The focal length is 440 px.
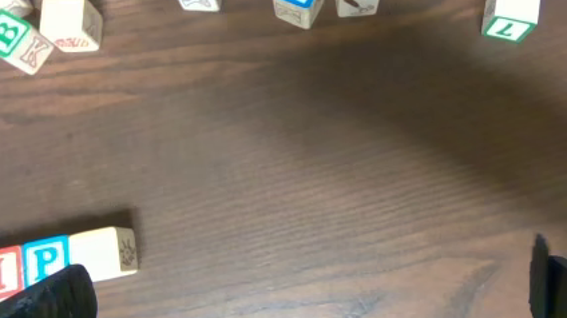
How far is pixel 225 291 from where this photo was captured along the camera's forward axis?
29.5 cm

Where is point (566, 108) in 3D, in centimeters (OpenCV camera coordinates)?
(20.7, -3.7, 30.3)

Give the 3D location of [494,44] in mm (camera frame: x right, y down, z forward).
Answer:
(160, -87, 317)

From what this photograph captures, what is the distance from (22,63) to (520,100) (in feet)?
1.20

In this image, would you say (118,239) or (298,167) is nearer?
(118,239)

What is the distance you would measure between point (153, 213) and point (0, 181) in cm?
11.5

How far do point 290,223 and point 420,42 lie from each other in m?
0.17

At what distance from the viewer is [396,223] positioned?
296 millimetres

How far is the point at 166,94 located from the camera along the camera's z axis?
328mm

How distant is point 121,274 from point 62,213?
7.5 centimetres

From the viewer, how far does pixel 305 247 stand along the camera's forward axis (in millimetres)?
297

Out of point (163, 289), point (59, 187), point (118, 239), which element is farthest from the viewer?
point (59, 187)

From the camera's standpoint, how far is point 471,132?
0.30 meters

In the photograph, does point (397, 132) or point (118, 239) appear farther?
point (397, 132)

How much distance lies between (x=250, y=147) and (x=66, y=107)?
0.14m

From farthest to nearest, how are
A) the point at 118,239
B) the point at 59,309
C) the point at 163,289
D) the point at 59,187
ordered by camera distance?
the point at 59,187
the point at 163,289
the point at 118,239
the point at 59,309

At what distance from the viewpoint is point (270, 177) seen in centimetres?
30.9

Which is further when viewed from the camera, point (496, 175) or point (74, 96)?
point (74, 96)

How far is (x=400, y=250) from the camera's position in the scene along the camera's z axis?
0.29 meters

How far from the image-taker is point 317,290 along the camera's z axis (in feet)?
0.95

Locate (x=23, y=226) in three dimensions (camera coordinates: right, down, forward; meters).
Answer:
(-0.182, 0.047, 0.315)

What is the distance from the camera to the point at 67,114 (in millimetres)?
330

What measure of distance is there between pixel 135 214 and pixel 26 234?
7.8 centimetres
